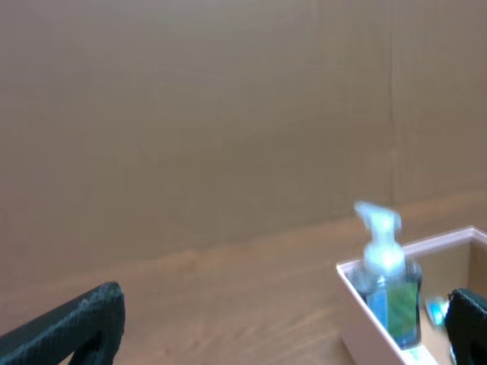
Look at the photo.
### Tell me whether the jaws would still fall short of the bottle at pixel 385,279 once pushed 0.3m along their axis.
No.

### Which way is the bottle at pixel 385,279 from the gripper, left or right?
Right.

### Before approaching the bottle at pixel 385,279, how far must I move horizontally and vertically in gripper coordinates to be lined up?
Right: 0.097m, then down: 0.160m.

